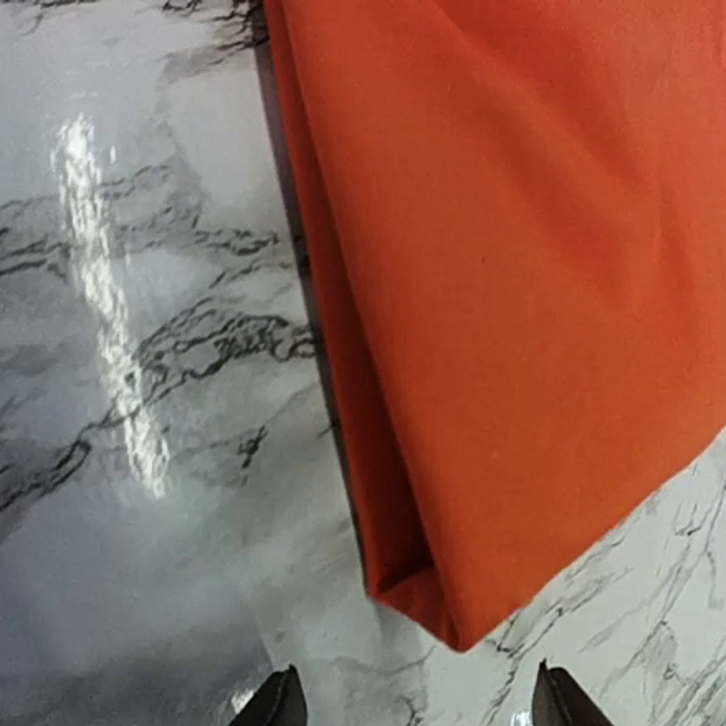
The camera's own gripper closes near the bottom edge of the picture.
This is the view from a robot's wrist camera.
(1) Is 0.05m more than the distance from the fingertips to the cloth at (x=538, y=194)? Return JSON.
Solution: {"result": false}
